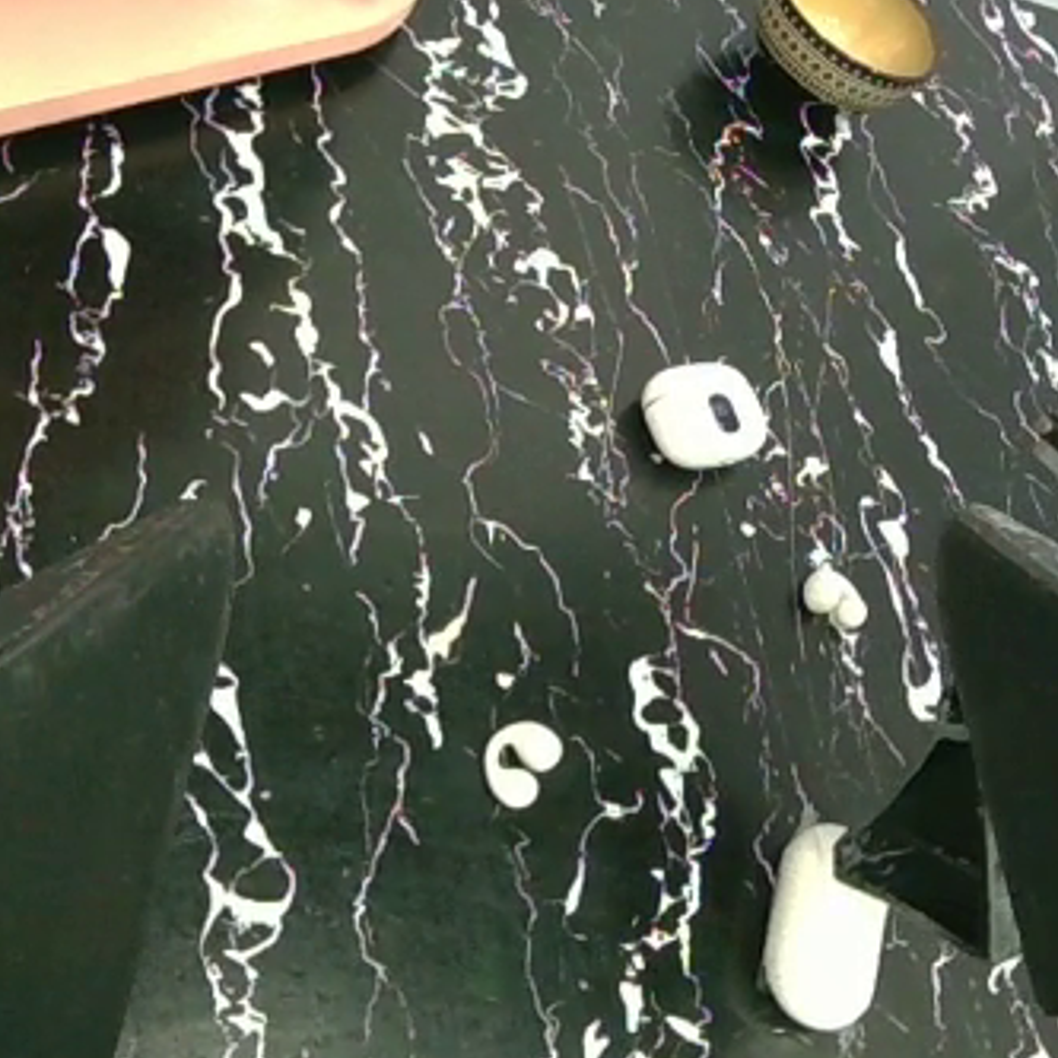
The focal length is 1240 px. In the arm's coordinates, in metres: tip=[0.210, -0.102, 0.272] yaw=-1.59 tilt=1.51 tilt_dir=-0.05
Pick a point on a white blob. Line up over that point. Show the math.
White blob: pixel (824, 942)
Spot straight below the gripper: (175, 949)
Gap right in the image ≈ 0.205 m
Gap up in the image ≈ 0.019 m
Image right, in the arm's axes = (cos(yaw), sin(yaw)) = (cos(-1.59), sin(-1.59)) = (-0.019, -1.000)
Image up, in the arm's axes = (-sin(yaw), cos(yaw)) = (1.000, -0.019)
Move = gap right × image right + gap up × image up = 0.205 × (-0.019, -1.000) + 0.019 × (1.000, -0.019) = (0.015, -0.205) m
Target = tip + move = (0.210, -0.102) + (0.015, -0.205) = (0.225, -0.307) m
Length of the move = √(0.015² + (-0.205)²) = 0.206 m
Already lined up (within 0.02 m)? 0.206 ≥ 0.02, so no
